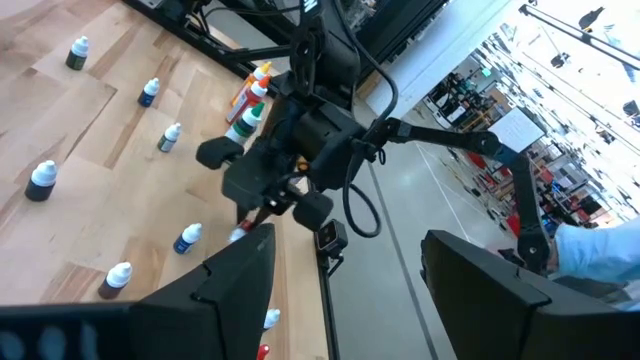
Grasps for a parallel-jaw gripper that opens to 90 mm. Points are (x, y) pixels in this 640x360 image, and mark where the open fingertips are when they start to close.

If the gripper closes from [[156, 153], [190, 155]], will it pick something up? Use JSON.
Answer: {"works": false, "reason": "misses"}

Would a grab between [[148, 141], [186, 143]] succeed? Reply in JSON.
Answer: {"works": true}

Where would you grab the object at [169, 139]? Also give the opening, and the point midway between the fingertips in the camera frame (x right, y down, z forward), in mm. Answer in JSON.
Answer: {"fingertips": [[162, 132], [173, 151]], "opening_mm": 36, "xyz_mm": [-214, -58, 446]}

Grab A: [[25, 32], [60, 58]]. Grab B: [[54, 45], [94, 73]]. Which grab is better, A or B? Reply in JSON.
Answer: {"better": "B", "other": "misses"}

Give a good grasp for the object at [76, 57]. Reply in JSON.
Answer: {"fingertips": [[66, 50], [89, 67]]}

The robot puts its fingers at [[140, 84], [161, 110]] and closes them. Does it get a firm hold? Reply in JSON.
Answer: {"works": true}

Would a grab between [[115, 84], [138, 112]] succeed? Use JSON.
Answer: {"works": false, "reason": "misses"}

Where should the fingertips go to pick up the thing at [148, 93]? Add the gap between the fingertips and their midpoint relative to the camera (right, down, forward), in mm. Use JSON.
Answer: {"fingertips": [[141, 87], [154, 106]], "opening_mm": 40, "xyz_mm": [-259, -128, 477]}

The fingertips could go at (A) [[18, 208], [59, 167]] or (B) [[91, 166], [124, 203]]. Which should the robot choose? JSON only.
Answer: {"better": "A", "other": "misses"}

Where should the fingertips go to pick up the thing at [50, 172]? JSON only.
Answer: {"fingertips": [[11, 183], [66, 190]]}

